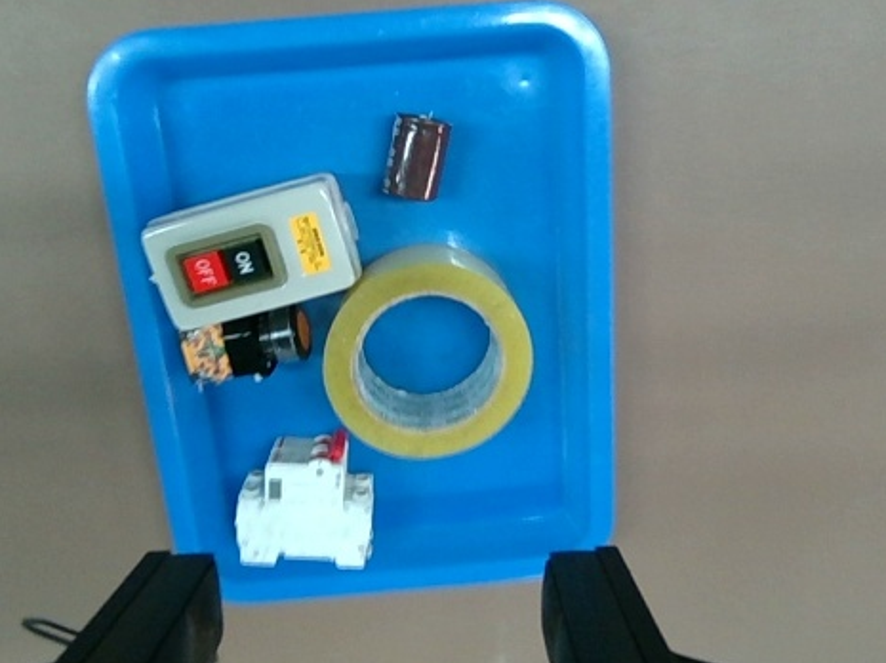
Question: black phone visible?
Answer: No

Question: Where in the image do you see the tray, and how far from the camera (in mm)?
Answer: 538,132, 407 millimeters

